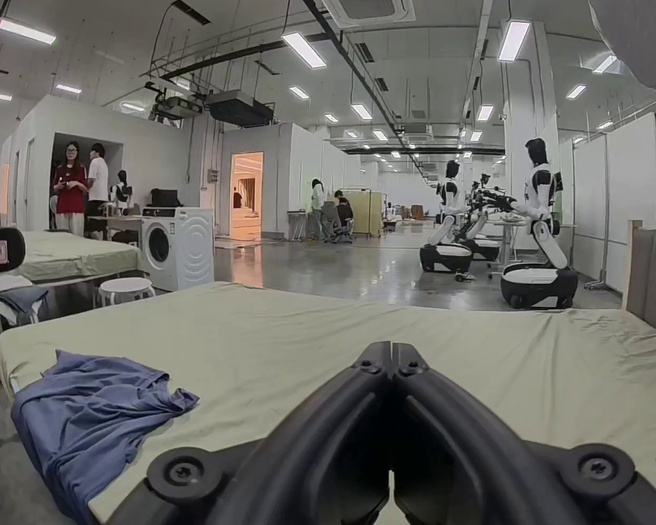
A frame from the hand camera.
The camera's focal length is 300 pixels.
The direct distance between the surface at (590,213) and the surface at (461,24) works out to 5.20 meters.
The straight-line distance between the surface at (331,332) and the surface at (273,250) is 5.66 meters.
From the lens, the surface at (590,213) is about 2.75 meters away.
